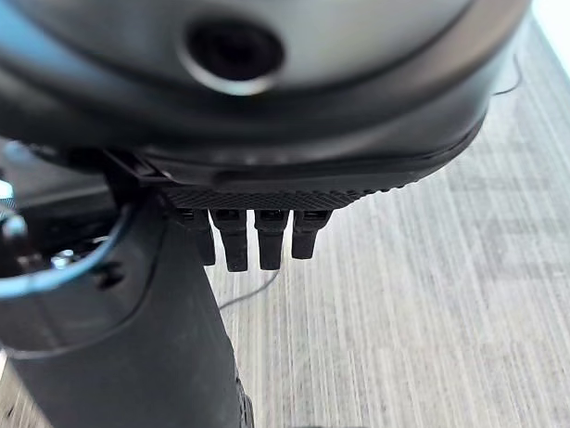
By my estimate, the spot at x=286, y=151 is 6.5 cm from the camera.
Along the camera's viewing axis, the spot at x=232, y=419 is 8.0 cm out.
In camera coordinates, the spot at x=300, y=278 has a depth of 58.0 cm.
distance from the spot at x=286, y=151 to the spot at x=363, y=381 is roughly 53.5 cm
Relative to the camera, the spot at x=474, y=292 sits at a depth of 54.8 cm.
